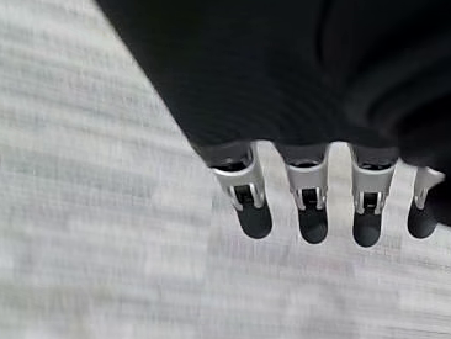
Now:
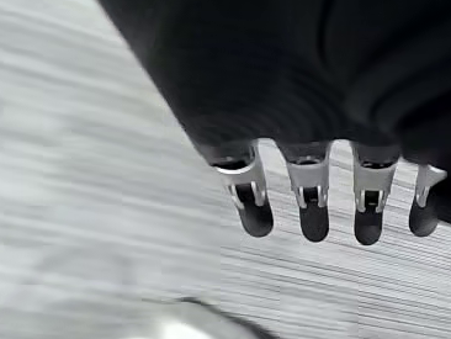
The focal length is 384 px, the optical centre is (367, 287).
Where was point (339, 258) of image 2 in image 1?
[437, 306]
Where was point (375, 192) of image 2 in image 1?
on the gripper
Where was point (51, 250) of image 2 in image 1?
[206, 332]
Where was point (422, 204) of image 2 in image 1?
on the gripper
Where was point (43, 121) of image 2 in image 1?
[187, 211]
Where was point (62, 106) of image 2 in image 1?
[201, 195]
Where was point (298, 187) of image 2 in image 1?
on the gripper
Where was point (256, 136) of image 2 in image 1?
on the gripper
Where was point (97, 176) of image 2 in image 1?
[238, 258]
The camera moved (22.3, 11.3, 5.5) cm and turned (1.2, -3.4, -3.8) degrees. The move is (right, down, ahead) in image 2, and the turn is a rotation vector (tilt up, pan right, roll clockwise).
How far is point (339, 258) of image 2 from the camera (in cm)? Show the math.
Match in image 1: (437, 306)
Lens distortion: small
With the camera's turn undone = (437, 306) rotated by (-1.2, 3.4, 3.8) degrees = (459, 320)
Parallax in x = 459 - 339 = 120 px
Pixels from centre = 459 - 367 = 92 px
Depth = (focal length × move right - pixels from centre × move ahead) / parallax = (384 × 22.3 - 92 × 5.5) / 120 = (8563.2 - 506) / 120 = 8057.2 / 120 = 67.1 cm
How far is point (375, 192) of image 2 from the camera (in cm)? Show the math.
Match in image 1: it moves with the camera, so can't triangulate
Depth ≈ 14.6 cm
